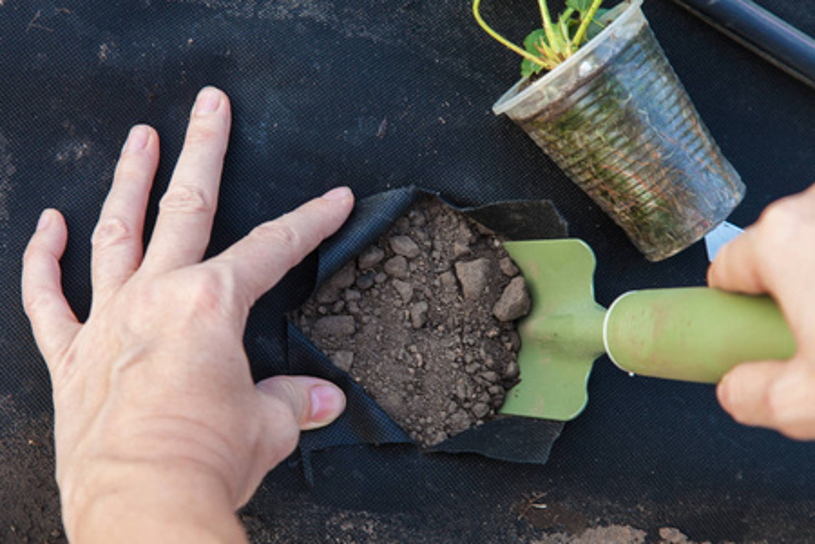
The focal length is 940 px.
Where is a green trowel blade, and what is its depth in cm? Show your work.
Pixel: (556, 329)
Edges: (551, 417), (560, 240)
Apparent size = √((560 - 551)² + (417 - 240)²) = 177 px
Actual size ≈ 9.2 cm
Depth = focal length · actual size / apparent size = 940 · 9.2 / 177 = 48.9 cm
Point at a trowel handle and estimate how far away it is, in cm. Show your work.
Pixel: (694, 332)
Edges: (604, 332), (790, 332)
Apparent size = 790 - 604 = 186 px
Actual size ≈ 7.5 cm
Depth = focal length · actual size / apparent size = 940 · 7.5 / 186 = 37.9 cm
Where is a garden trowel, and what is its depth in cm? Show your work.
Pixel: (625, 330)
Edges: (520, 330), (792, 338)
Apparent size = √((792 - 520)² + (338 - 330)²) = 272 px
Actual size ≈ 12.1 cm
Depth = focal length · actual size / apparent size = 940 · 12.1 / 272 = 41.8 cm
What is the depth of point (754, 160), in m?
0.535
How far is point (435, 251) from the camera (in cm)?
49.6
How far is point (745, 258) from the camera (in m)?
0.351
